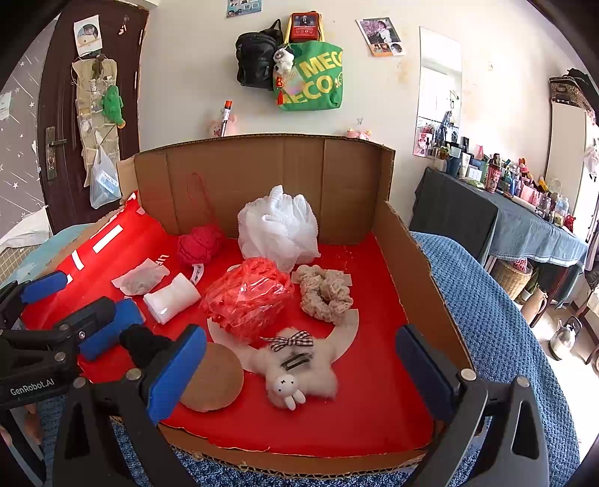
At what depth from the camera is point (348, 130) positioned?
1.065 m

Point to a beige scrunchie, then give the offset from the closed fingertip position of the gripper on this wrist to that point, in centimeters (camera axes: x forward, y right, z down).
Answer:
(326,292), offset (6.9, 2.1, -0.8)

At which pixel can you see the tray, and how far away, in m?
(404, 255), 0.173 m

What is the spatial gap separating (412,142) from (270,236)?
48.87 inches

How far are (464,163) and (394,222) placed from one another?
121.7 centimetres

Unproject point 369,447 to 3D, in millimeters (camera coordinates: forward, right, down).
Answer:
(98, 41, 111)

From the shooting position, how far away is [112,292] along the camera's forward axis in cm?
19.5

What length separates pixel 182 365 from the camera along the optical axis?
79 mm

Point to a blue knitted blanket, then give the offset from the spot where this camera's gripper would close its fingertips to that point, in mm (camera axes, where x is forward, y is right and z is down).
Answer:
[487,300], offset (82, 230, 13)

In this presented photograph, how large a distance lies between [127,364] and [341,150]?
29.8cm

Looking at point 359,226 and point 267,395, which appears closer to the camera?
point 267,395

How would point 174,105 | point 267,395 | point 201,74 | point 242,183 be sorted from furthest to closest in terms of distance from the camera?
point 174,105
point 201,74
point 242,183
point 267,395

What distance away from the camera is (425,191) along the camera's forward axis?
110.9cm

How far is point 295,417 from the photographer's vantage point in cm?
11.9

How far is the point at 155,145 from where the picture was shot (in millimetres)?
1141

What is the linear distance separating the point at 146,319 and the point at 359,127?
124.9 centimetres

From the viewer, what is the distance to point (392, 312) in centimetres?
17.8

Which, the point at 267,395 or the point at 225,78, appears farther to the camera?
the point at 225,78

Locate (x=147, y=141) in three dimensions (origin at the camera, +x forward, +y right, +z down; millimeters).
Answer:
(1120, -1013, -786)

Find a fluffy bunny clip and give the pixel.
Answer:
(292,363)

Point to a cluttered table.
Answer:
[524, 210]

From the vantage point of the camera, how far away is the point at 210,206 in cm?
28.9
